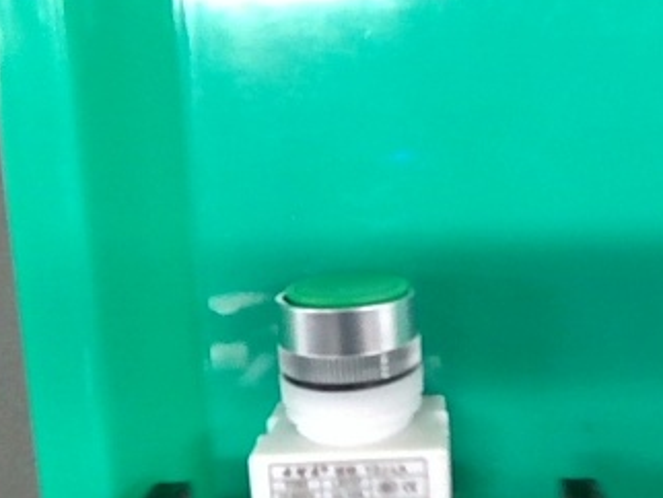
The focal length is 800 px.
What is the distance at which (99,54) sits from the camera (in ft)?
0.483

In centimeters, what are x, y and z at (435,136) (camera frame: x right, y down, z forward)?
(2.2, -2.3, 16.3)

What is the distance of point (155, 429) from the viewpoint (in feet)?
0.528

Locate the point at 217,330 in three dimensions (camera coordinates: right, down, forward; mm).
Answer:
(-24, 17, 174)

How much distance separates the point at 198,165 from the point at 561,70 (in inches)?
3.03

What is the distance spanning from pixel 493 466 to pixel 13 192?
0.110m

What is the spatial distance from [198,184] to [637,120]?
0.301 ft

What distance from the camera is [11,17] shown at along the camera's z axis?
0.139 m

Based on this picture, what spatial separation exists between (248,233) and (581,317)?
7.3 cm

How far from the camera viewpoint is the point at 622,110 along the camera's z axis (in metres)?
0.158

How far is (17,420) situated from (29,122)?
0.074m

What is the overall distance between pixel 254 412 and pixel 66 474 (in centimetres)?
4.1

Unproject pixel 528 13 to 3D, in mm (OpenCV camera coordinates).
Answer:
(40, -48, 157)

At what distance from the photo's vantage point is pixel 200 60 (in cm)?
16.6

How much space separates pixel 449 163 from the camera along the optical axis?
0.164 m

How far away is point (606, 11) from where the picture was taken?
0.155 m

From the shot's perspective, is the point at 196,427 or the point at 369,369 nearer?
the point at 369,369

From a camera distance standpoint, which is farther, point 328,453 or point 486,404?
point 486,404

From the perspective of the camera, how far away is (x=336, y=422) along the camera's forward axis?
148 millimetres

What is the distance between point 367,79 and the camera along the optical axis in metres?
0.163
